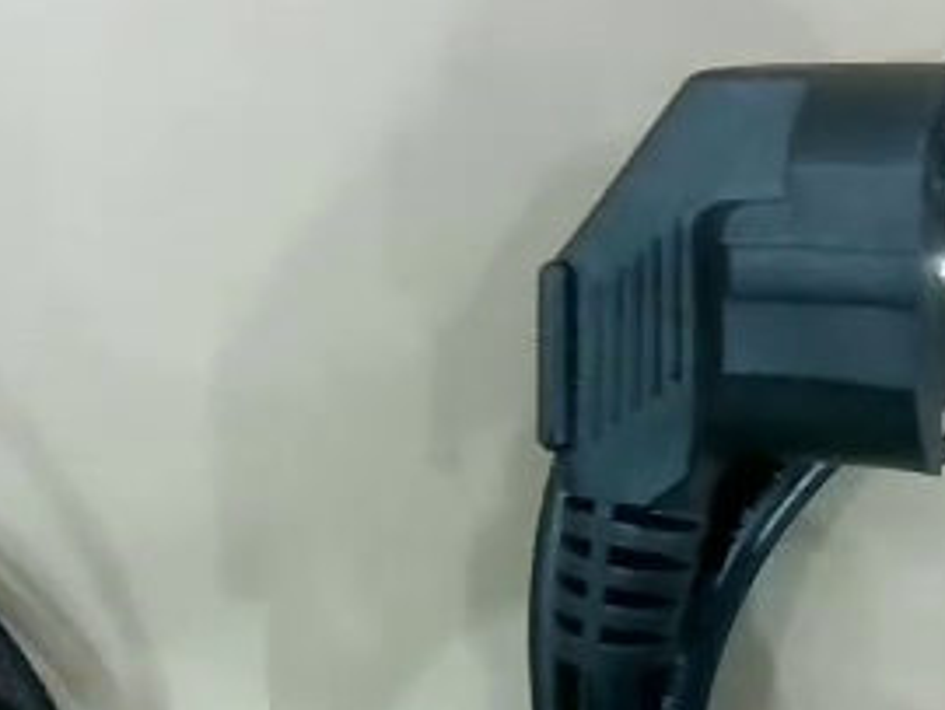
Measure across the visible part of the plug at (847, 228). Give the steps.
Real size ≈ 3.4 cm
Edges: (843, 68), (855, 463)
Size in pixels = √((855 - 843)² + (463 - 68)²) = 395 px
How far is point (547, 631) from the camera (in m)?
0.127
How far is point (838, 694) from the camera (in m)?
0.148
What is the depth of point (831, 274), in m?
0.097
